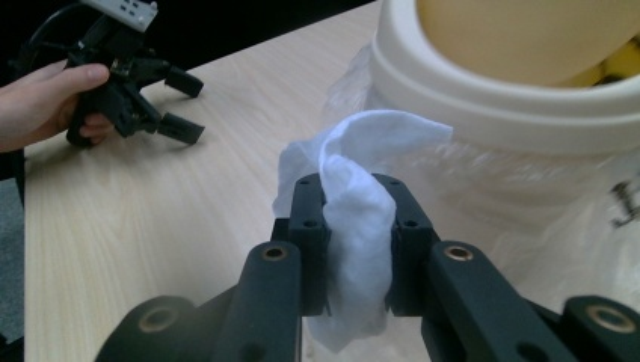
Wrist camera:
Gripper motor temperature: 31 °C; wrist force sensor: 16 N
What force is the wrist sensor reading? The wrist force sensor reads 16 N.
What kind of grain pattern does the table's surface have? Wood
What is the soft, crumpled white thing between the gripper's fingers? A tissue or cloth
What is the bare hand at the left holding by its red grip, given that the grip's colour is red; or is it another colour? Black
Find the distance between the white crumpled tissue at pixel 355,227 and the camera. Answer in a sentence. It's 8.0 centimetres away.
